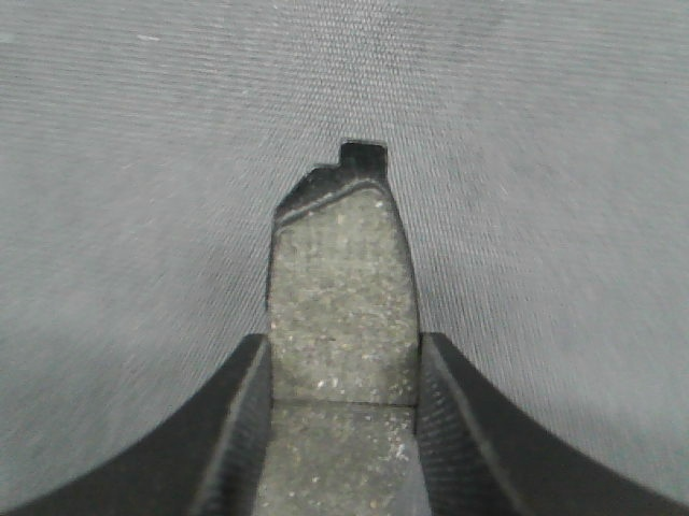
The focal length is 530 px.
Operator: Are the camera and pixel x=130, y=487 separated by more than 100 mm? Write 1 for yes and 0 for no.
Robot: 0
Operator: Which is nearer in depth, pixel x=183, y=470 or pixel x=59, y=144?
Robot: pixel x=183, y=470
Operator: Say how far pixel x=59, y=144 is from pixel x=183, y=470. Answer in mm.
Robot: 182
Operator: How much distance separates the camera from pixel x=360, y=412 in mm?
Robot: 118
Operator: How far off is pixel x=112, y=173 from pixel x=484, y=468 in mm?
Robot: 182
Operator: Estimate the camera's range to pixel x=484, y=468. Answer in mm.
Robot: 74
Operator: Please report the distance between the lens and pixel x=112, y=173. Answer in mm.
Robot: 208
